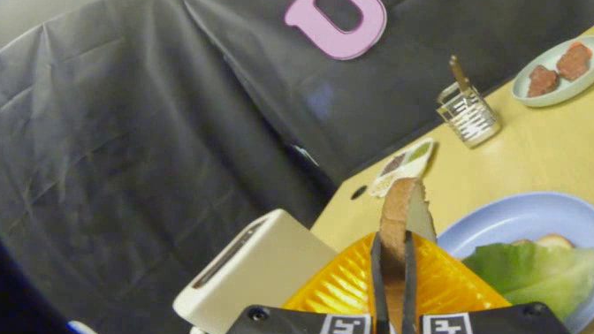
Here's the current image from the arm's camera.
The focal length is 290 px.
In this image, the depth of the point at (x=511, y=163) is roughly 31.2 centimetres.
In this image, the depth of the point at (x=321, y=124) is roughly 102.0 centimetres.
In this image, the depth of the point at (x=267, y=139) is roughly 104.5 centimetres.
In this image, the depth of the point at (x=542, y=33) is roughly 45.8 centimetres.
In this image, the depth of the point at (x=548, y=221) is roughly 18.5 centimetres.
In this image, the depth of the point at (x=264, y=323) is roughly 7.6 centimetres.
